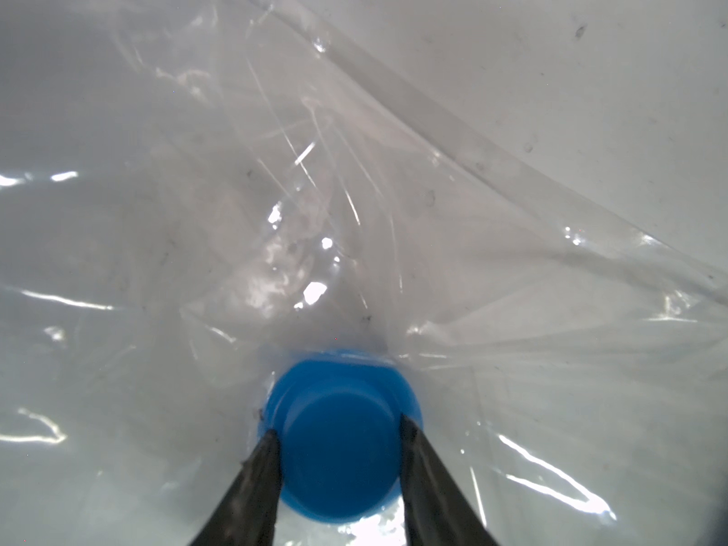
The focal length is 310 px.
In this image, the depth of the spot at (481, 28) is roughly 12.1 cm.
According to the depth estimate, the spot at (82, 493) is 8.8 cm from the camera.
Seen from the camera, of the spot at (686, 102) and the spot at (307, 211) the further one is the spot at (686, 102).
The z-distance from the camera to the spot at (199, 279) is 9.7 cm.
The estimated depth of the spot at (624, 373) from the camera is 12.9 cm.
